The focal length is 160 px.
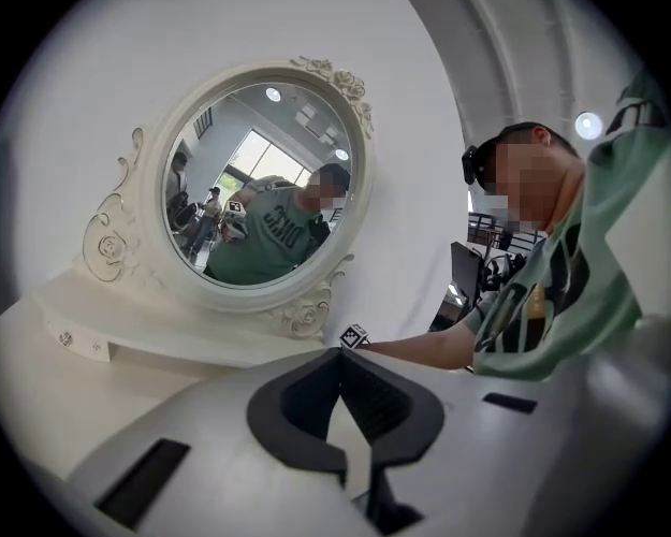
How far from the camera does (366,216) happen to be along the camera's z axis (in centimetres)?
49.1

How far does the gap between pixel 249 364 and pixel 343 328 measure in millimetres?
365

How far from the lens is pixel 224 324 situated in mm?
340

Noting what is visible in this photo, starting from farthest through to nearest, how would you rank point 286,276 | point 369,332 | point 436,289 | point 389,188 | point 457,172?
point 436,289 → point 457,172 → point 369,332 → point 389,188 → point 286,276

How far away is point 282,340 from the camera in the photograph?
1.421 feet

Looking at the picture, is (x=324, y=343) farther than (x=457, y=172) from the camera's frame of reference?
No

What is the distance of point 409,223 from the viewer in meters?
0.65

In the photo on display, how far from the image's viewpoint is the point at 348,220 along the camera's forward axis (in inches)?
18.13

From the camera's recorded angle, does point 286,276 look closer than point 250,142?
No

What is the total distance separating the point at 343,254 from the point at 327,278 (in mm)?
85

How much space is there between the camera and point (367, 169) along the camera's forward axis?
1.425 ft

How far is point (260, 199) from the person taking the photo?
34.8 centimetres

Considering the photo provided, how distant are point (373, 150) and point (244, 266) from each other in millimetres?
491

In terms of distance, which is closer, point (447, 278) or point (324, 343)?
point (324, 343)

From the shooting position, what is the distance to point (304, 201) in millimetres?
411

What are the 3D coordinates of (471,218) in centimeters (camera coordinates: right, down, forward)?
(332.2, -122.8, 317.5)

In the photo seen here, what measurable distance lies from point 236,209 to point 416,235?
71.7 cm

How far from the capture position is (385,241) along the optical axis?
1.913 ft

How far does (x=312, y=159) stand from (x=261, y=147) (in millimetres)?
137

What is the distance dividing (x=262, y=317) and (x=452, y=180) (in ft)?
4.14

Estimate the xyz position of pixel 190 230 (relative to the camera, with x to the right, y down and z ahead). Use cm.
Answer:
(-30.5, -8.1, 27.2)

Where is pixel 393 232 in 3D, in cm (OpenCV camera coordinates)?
(22.4, -14.0, 59.8)

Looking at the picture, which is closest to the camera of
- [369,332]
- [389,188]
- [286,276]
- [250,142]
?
[250,142]
